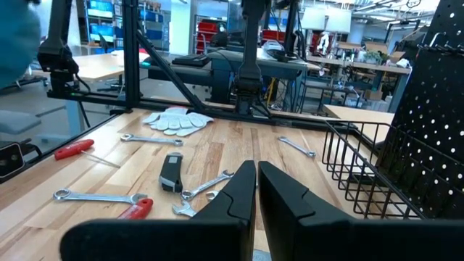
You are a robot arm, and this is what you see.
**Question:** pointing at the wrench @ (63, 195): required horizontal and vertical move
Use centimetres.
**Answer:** Move 26.1 cm to the left and 14.9 cm down to align with the wrench @ (63, 195).

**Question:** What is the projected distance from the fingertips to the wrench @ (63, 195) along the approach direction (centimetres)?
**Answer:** Around 18.9 cm to go.

